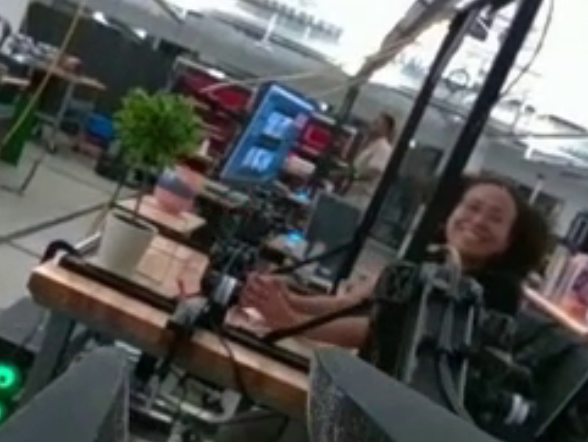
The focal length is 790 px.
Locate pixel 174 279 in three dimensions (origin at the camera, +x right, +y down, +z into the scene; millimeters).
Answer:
(-303, 146, 1951)

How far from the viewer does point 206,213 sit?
244.4 centimetres

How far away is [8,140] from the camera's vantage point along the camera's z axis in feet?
19.660

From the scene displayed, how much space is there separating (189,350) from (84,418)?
1.670m

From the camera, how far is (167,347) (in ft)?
5.609

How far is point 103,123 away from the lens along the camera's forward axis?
19.708 feet

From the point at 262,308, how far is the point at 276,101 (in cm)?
138.0

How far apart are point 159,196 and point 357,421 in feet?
6.769

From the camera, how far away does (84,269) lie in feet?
5.994

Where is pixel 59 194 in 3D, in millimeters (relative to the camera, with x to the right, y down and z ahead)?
(-1944, -225, 6341)

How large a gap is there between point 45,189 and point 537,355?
490.5 cm

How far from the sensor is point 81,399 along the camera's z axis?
8.2cm

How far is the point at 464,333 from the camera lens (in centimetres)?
63.4

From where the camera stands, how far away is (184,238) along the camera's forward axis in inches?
82.32

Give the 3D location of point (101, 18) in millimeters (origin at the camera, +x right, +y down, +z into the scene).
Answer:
(-1407, -1472, 5632)

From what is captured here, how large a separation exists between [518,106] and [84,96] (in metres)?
3.086

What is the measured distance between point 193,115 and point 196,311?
0.469m

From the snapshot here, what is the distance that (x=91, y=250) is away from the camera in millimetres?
1969
